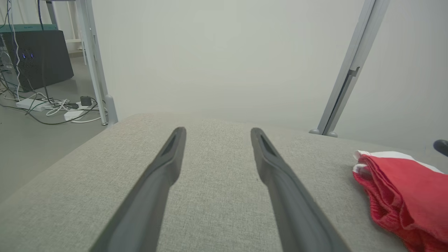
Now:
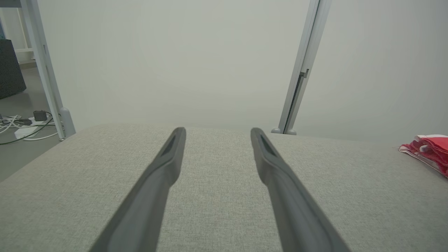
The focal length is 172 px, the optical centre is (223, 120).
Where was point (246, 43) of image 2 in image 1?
[291, 36]
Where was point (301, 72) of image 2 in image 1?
[350, 70]
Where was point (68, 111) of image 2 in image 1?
[111, 98]
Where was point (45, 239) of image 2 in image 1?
[104, 222]
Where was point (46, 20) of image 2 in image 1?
[96, 12]
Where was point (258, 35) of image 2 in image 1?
[305, 27]
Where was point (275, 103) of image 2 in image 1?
[317, 102]
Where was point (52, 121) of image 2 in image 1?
[96, 107]
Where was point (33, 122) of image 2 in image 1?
[80, 106]
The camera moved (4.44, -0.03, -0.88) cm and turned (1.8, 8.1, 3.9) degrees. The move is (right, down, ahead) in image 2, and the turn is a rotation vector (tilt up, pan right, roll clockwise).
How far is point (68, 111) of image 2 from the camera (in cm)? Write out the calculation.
Same point in image 1: (111, 98)
Lens distortion: too large to triangulate
Depth ≈ 78.0 cm
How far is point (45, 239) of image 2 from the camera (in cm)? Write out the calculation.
Same point in image 1: (104, 222)
Lens distortion: too large to triangulate
Depth ≈ 17.4 cm
